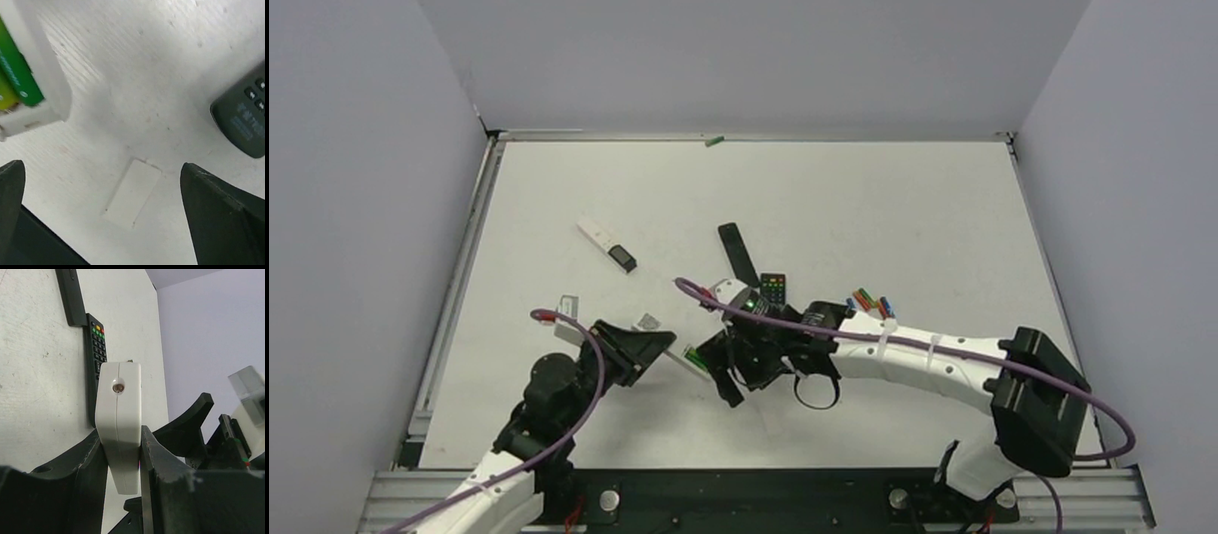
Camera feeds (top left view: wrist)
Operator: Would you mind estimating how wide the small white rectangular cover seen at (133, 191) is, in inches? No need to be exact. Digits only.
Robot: 1
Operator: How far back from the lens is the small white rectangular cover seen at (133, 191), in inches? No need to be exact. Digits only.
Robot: 9
